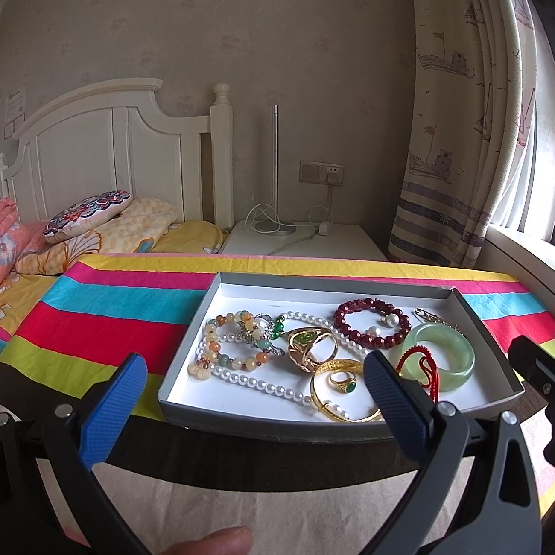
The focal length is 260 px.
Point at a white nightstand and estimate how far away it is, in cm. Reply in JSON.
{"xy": [345, 241], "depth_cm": 85.2}
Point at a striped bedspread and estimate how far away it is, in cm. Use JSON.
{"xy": [115, 305], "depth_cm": 28.4}
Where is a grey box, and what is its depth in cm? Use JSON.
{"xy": [176, 413], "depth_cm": 14.8}
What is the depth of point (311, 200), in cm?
100.3
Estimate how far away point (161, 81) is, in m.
0.789
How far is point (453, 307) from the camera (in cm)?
25.1
